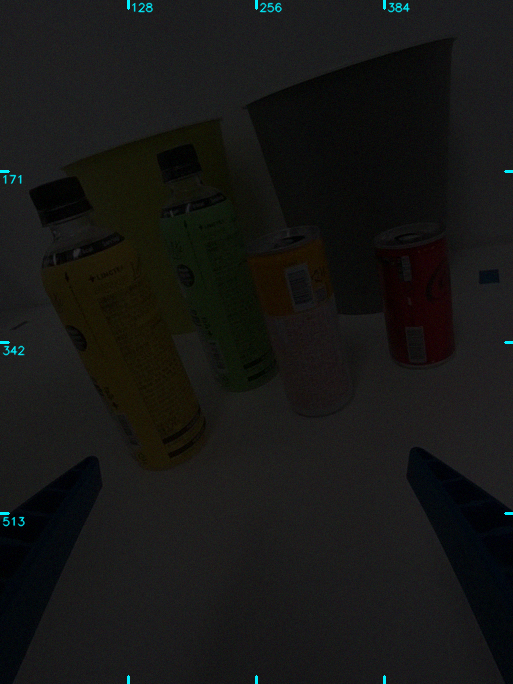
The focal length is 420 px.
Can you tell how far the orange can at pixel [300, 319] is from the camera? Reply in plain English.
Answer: The orange can at pixel [300, 319] is at a depth of 27.9 cm.
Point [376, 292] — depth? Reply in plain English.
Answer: The camera sees point [376, 292] at a depth of 43.0 cm.
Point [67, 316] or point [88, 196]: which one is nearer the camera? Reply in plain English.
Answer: Point [67, 316] and point [88, 196] differ in depth, and the closer of them is point [67, 316].
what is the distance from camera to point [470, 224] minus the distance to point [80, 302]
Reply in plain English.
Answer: The front-to-back separation from point [80, 302] back to point [470, 224] is 27.2 cm.
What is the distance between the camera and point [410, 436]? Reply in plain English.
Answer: Point [410, 436] sits 27.5 cm from the camera.
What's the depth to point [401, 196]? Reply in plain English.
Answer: Measured from the camera, point [401, 196] is 38.3 cm away.
